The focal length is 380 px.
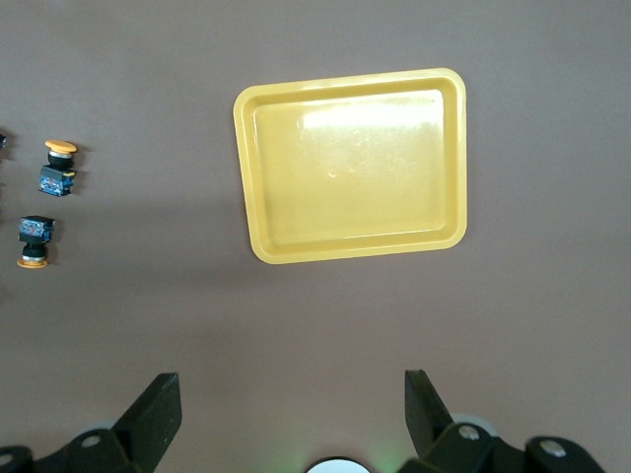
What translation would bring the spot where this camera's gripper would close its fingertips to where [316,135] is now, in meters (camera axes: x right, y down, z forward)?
(0.010, -0.215, 0.415)

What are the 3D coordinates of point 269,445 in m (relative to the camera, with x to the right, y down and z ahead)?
(-0.089, 0.383, 0.697)

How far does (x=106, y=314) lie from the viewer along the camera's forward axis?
2.110 feet

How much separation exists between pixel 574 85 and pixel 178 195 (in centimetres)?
61.9

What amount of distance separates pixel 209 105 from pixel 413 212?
13.87 inches

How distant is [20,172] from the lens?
0.59 metres

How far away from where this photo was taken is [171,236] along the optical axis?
2.012ft

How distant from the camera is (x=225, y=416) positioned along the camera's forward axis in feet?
2.24

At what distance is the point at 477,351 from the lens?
65.5 cm

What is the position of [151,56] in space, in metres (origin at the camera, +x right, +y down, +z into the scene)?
(-0.243, -0.265, 0.552)

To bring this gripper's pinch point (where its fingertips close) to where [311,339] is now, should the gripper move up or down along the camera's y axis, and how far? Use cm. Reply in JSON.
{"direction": "down", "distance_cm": 11.3}

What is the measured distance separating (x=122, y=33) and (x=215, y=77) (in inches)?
5.68

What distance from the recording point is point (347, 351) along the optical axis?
2.148ft

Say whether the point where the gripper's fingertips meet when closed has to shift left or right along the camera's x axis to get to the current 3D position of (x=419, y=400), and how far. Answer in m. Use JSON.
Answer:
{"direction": "right", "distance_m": 0.044}

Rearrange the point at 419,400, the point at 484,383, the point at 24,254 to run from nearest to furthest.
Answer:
the point at 419,400
the point at 24,254
the point at 484,383

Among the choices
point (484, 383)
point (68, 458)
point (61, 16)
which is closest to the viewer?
point (68, 458)

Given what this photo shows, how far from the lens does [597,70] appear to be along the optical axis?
0.55 metres

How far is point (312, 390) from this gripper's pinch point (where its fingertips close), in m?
0.55

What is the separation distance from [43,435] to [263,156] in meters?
0.65

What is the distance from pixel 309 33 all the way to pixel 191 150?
0.799 ft

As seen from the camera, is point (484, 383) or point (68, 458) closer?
point (68, 458)

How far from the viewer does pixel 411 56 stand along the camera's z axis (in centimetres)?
55.1

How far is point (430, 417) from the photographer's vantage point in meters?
0.11

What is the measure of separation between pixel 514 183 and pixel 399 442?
0.50 meters

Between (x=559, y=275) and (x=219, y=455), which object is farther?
(x=219, y=455)

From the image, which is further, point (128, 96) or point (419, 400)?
point (128, 96)

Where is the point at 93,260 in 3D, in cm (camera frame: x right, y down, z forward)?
(-36.9, 3.7, 62.2)
